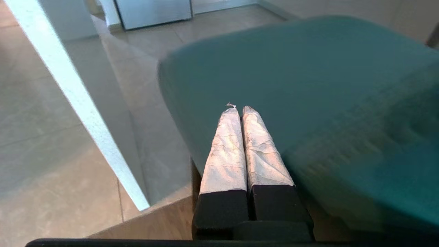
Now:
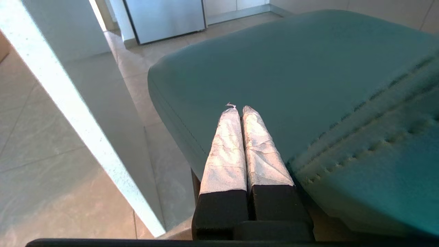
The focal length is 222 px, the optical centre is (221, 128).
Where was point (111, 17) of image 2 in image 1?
[95, 1]
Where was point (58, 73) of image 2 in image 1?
[56, 45]
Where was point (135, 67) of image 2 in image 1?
[120, 53]
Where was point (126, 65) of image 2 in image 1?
[111, 50]
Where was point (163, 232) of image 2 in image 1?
[147, 206]
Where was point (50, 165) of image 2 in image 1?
[34, 145]
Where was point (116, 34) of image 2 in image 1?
[100, 18]
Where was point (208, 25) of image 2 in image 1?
[194, 14]
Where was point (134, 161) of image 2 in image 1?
[121, 137]
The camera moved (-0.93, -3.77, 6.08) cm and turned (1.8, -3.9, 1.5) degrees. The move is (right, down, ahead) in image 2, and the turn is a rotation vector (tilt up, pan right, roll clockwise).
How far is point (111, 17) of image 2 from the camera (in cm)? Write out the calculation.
Match in image 1: (95, 1)
Lens distortion: small
Without the rotation = (95, 1) rotated by (-1.8, 3.9, -1.5) degrees = (113, 17)
Disparity in x = 113 - 111 = 2 px, too small to triangulate
Depth by eye ≈ 212.1 cm
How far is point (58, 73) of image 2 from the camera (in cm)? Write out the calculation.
Match in image 1: (56, 45)
Lens distortion: small
Without the rotation = (56, 45) rotated by (-1.8, 3.9, -1.5) degrees = (78, 60)
Disparity in x = 78 - 58 = 20 px
Pixels from centre = 78 - 221 = -143 px
Depth = (focal length * move right - pixels from centre * move ahead) / disparity = (222 * (-0.93) - (-143) * 6.08) / 20 = (-206.46 - (-869.44)) / 20 = 662.98 / 20 = 33.1 cm
